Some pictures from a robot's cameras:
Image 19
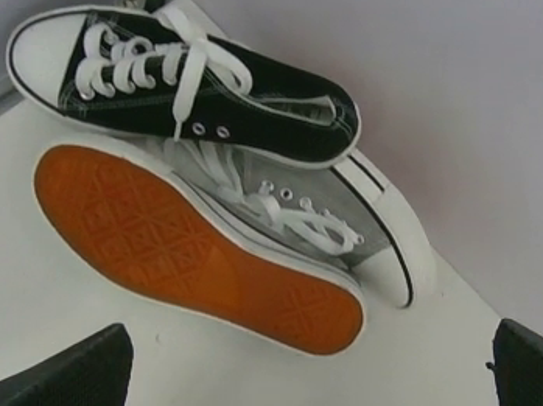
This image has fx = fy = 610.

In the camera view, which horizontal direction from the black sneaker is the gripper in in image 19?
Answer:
right
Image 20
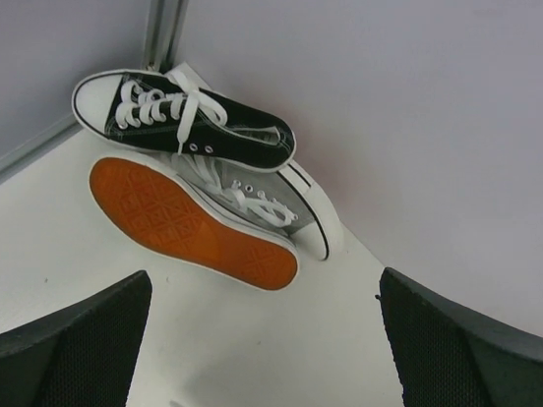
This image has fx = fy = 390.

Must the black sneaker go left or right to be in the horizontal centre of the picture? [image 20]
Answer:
right
